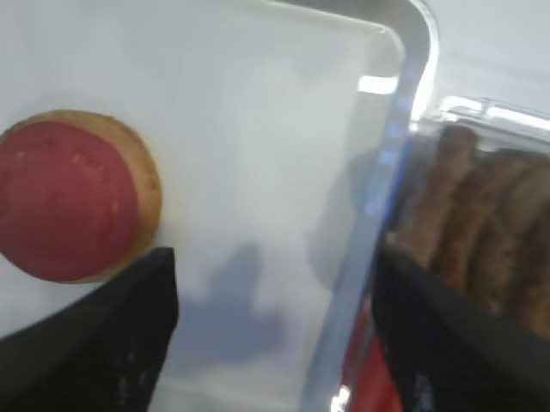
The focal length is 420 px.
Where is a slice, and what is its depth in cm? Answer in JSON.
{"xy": [62, 196], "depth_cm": 22.2}
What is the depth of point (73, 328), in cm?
7.4
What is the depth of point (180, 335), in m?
0.253
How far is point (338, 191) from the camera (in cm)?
24.4
